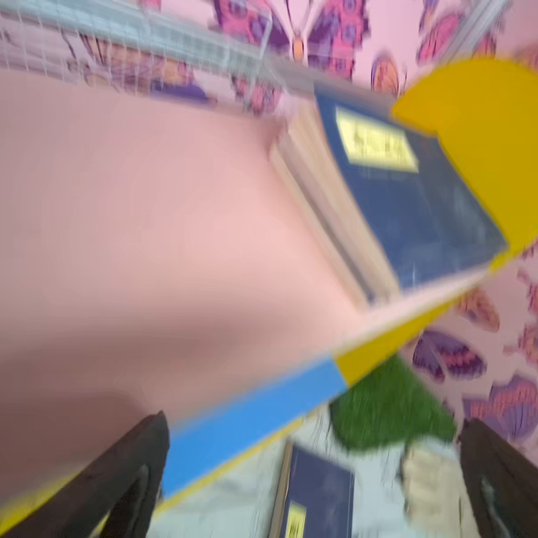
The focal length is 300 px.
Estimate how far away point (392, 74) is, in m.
0.556
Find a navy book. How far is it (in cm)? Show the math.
Position in the image: (437, 234)
Opposite edges: (372, 111), (457, 273)
Apparent size = √((457 − 372)² + (273 − 111)²) = 183 px
Real size ≈ 12.6 cm
Depth = focal length × real size ÷ apparent size = 300 × 12.6 ÷ 183 = 20.7 cm
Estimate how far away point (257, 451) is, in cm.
48.4
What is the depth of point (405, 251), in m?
0.176
